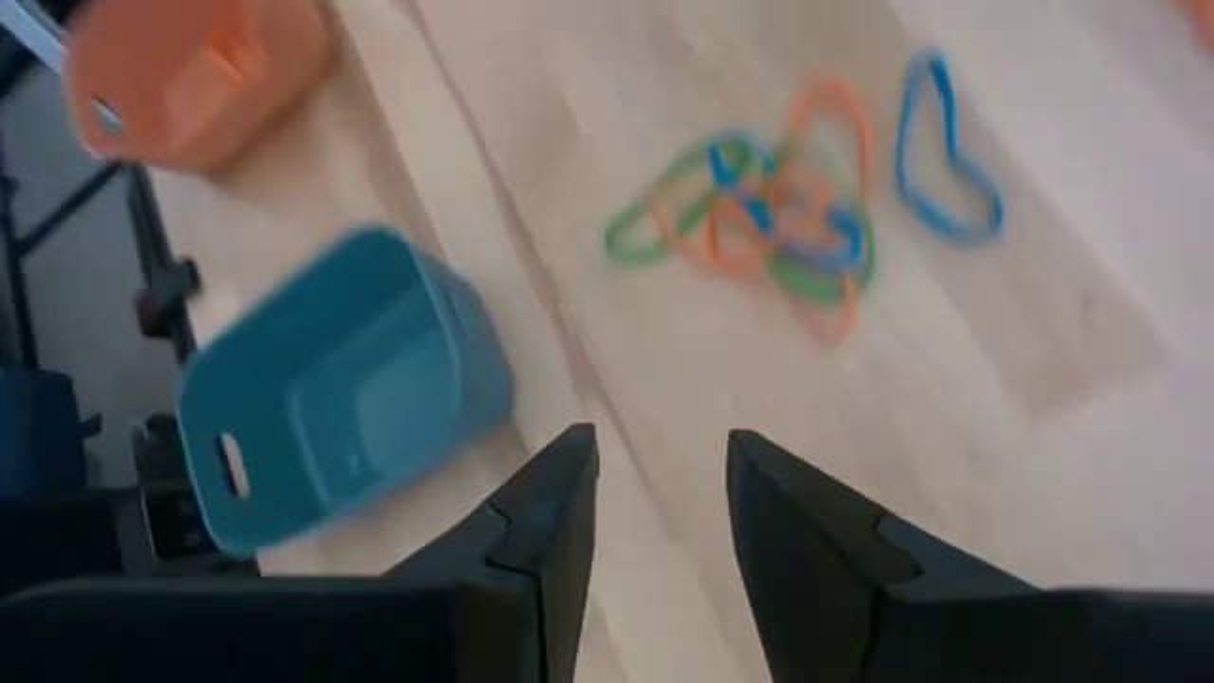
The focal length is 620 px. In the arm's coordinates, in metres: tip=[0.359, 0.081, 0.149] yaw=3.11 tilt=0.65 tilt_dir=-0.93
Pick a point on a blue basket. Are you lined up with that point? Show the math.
Blue basket: at (351, 382)
Spot straight below the gripper: (796, 438)
Gap right in the picture ≈ -0.230 m
Gap up in the picture ≈ 0.028 m
Picture right, in the arm's axes = (cos(yaw), sin(yaw)) = (cos(3.11), sin(3.11)) = (-1.000, 0.032)
Picture up, in the arm's axes = (-sin(yaw), cos(yaw)) = (-0.032, -1.000)
Move = gap right × picture right + gap up × picture up = -0.230 × (-1.000, 0.032) + 0.028 × (-0.032, -1.000) = (0.229, -0.035) m
New position = tip + move = (0.359, 0.081) + (0.229, -0.035) = (0.588, 0.046) m
Length of the move = √(0.229² + (-0.035)²) = 0.232 m
Lined up (within 0.02 m)? 0.232 ≥ 0.02, so no
